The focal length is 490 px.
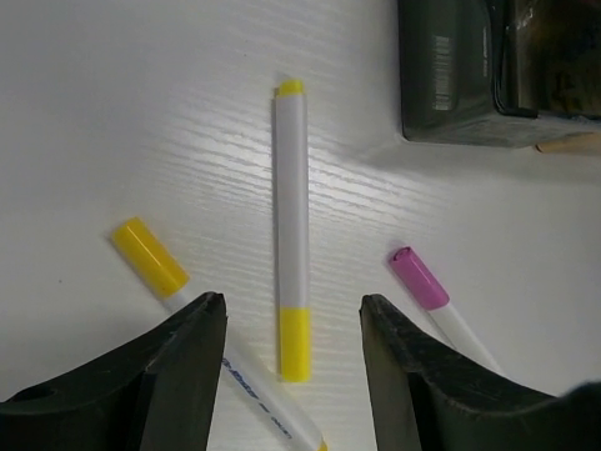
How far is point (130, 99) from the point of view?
184 mm

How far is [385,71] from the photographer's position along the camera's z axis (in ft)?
0.736

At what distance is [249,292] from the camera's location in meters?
0.196

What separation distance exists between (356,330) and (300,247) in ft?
0.149

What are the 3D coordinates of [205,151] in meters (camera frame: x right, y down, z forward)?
(-0.037, -0.028, 0.193)

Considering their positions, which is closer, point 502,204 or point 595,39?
point 595,39

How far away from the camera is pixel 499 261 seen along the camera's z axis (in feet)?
0.796

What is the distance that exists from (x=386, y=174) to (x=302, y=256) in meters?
0.056

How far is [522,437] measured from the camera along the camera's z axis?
4.3cm

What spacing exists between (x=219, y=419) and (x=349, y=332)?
0.212 feet

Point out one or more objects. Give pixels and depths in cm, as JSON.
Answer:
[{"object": "magenta-capped pen", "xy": [434, 299], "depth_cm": 21.9}]

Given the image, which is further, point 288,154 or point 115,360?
point 288,154

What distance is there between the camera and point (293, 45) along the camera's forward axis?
0.685 ft

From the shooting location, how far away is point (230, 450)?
0.189 meters

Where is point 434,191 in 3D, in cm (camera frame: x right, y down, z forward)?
(6.3, -1.6, 23.1)

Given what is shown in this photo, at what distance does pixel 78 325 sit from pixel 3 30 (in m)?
0.104

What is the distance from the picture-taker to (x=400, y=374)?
3.36 inches

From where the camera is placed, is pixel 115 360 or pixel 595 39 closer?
pixel 115 360
